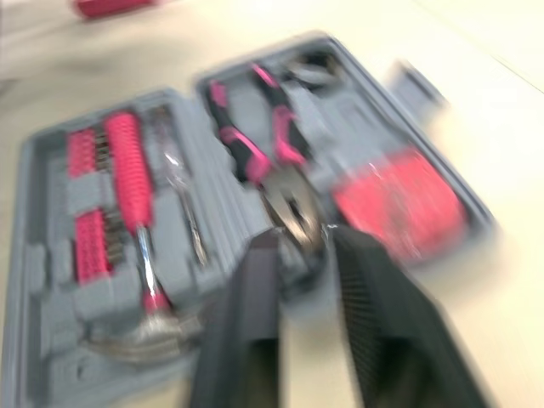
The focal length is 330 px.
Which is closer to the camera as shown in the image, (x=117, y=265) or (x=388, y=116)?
(x=117, y=265)

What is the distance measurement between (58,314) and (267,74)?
0.672ft

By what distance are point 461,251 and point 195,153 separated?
159 mm

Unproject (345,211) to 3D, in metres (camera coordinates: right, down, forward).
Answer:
(0.038, 0.004, 0.178)

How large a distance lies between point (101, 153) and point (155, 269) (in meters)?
0.111

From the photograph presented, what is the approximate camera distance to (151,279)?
0.576ft

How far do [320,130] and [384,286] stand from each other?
0.167 metres

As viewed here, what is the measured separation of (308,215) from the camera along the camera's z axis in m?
0.182

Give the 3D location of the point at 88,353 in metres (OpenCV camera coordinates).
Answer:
(-0.092, 0.074, 0.165)

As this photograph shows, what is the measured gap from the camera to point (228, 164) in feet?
0.692

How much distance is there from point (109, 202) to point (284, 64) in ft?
0.545

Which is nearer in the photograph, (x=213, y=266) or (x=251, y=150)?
(x=213, y=266)

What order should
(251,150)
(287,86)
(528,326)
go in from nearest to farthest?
(528,326), (251,150), (287,86)

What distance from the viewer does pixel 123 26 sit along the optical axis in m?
0.359

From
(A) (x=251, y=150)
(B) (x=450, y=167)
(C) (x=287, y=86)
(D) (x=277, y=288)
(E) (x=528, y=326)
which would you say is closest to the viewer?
(D) (x=277, y=288)

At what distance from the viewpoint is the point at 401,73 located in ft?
0.709

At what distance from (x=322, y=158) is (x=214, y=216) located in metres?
0.075

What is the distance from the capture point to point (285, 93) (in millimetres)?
237

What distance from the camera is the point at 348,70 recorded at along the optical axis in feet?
0.806

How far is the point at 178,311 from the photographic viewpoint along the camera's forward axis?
169 millimetres

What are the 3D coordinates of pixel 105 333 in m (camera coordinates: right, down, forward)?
(-0.085, 0.065, 0.167)

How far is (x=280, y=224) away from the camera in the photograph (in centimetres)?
18.4

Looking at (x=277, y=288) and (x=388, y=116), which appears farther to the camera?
(x=388, y=116)
